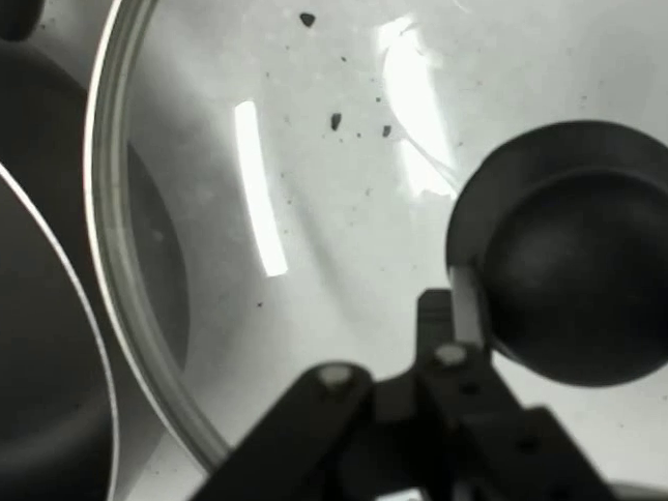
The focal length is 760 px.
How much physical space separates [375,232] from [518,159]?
166mm

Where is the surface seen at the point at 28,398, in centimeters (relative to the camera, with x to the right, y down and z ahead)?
(-13.9, 6.8, 37.9)

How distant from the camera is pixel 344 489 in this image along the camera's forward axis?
0.11 metres

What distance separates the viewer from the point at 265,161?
1.064 ft

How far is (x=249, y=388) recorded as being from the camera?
1.190ft

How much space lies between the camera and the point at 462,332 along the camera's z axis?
0.14 metres

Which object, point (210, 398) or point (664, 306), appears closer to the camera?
point (664, 306)

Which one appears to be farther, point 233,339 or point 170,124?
point 233,339

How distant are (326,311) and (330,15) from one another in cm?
12.7

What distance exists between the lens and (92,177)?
223mm

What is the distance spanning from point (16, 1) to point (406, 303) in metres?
0.19

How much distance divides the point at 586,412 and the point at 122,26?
253mm

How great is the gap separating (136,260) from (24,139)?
51mm

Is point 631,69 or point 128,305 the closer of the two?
point 128,305

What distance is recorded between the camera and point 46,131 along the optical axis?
0.26m

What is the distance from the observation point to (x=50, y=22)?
320 millimetres

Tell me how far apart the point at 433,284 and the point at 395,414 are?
0.709 feet

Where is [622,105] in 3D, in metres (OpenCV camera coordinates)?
(0.116, -0.059, 0.293)

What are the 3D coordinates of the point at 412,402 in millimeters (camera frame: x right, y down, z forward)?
(13, 24, 122)

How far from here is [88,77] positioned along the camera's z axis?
0.33 m

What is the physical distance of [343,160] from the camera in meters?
0.32

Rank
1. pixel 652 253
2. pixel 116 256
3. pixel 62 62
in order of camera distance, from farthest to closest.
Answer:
pixel 62 62
pixel 116 256
pixel 652 253

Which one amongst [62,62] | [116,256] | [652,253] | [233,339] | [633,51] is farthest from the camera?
[233,339]
